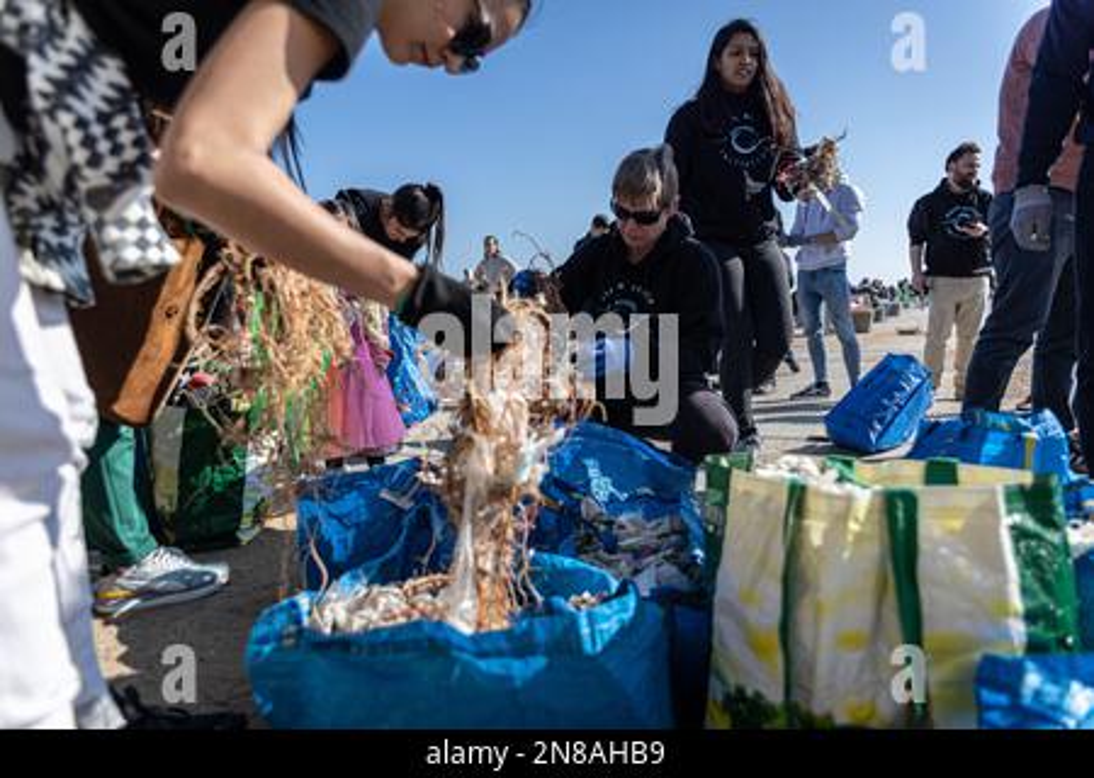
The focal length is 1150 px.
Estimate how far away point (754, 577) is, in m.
1.865
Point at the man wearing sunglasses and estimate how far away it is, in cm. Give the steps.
Location: (657, 292)
Endpoints: (626, 159), (686, 458)
Span in pixels = √((686 − 626)² + (458 − 159)²) = 305 px
True span ≈ 88.6 cm
Distance = focal length × true span / span in pixels = 1150 × 88.6 / 305 = 334.1 cm
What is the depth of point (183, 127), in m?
1.504
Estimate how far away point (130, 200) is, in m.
1.588
